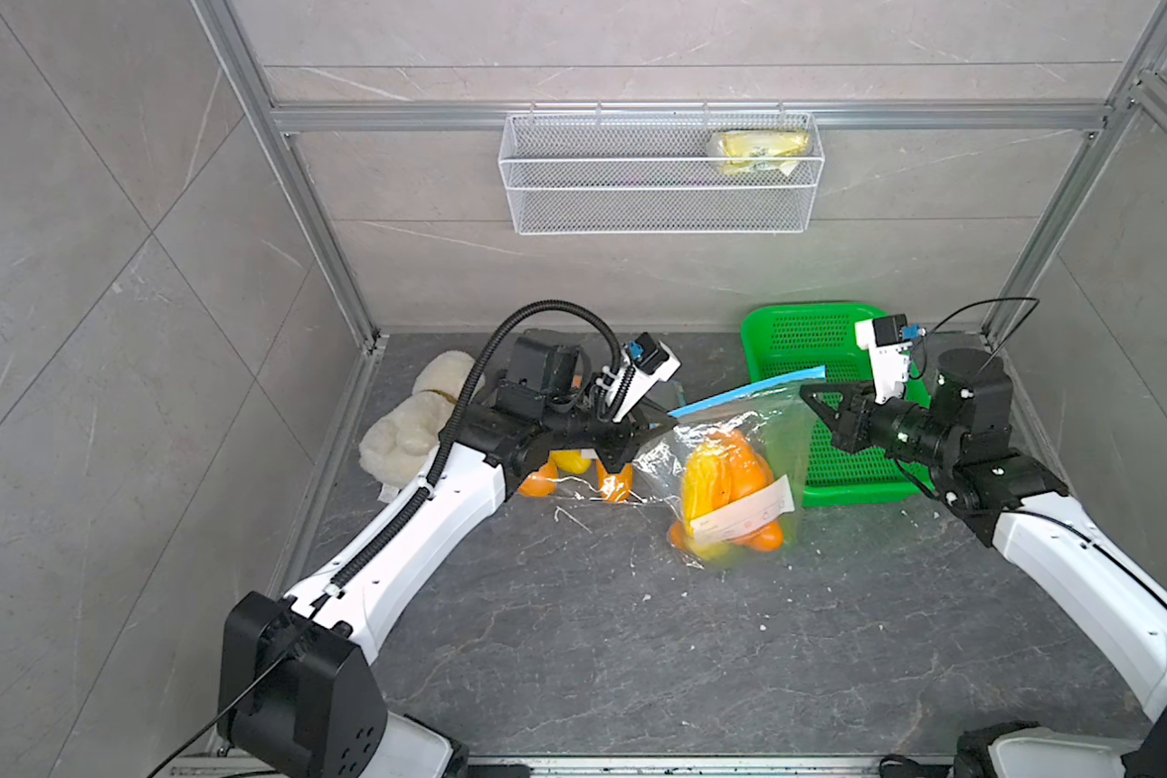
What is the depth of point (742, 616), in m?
0.892
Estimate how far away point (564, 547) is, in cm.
95.7
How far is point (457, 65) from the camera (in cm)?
90.1
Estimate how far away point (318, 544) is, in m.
0.970
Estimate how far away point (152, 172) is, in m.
0.745
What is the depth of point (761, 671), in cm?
84.4
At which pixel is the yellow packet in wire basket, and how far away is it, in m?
(744, 152), 0.864 m
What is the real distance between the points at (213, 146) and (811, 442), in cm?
85.2
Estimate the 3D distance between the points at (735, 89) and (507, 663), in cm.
83.7
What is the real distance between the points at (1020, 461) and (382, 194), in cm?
96.1
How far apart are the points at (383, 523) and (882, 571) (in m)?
0.707
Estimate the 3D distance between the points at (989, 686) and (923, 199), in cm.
71.7
